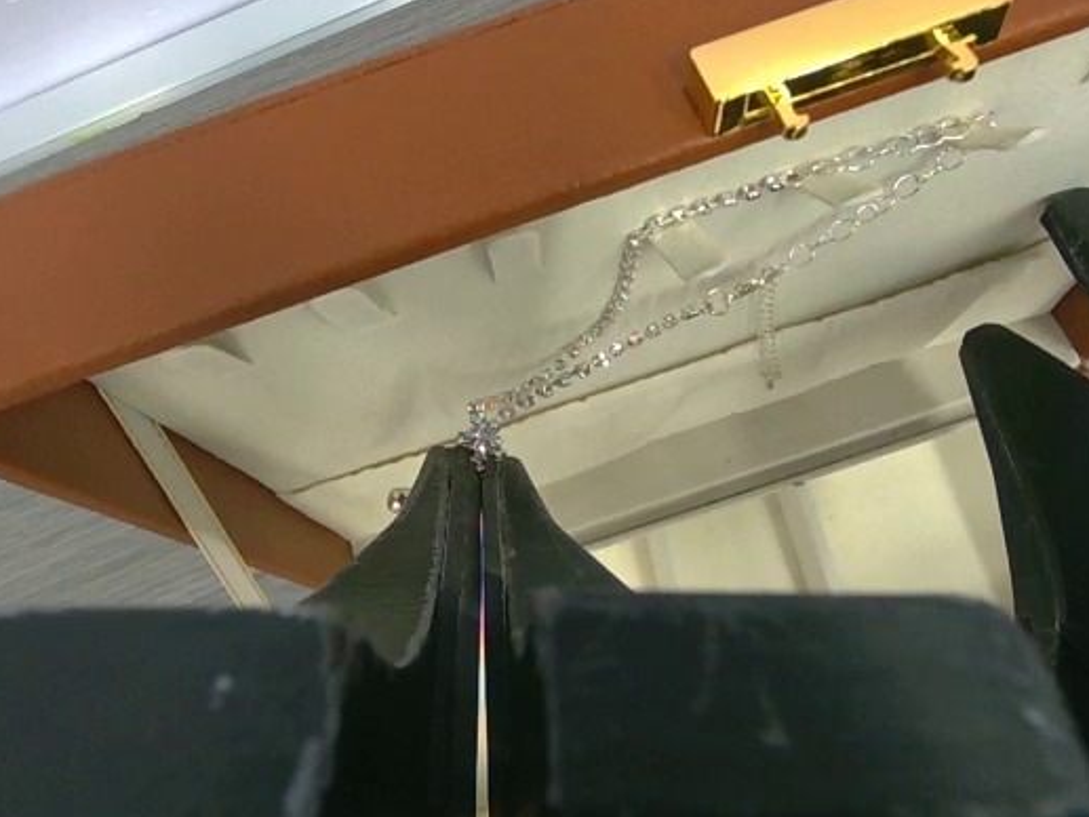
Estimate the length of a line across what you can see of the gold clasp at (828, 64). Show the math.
Real span ≈ 3.2 cm
Edges: (698, 109), (1013, 1)
Span in pixels = √((1013 − 698)² + (109 − 1)²) = 333 px
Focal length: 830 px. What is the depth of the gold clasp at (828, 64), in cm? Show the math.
Distance = focal length × real span ÷ span in pixels = 830 × 3.2 ÷ 333 = 8.0 cm
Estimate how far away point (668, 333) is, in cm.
17.7
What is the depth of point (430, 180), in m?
0.09
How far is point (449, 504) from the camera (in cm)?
11.2
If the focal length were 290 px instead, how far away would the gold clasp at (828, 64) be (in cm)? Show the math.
Distance = focal length × real span ÷ span in pixels = 290 × 3.2 ÷ 333 = 2.8 cm
